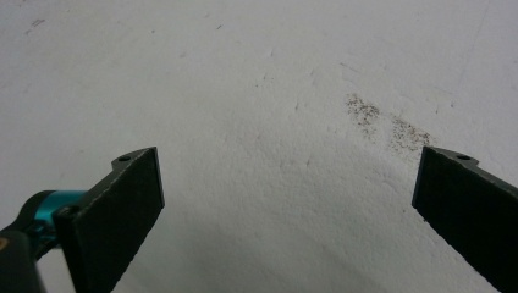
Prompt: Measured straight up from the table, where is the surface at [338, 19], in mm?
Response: Its height is 0 mm.

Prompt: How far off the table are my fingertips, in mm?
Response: The tips are 23 mm up.

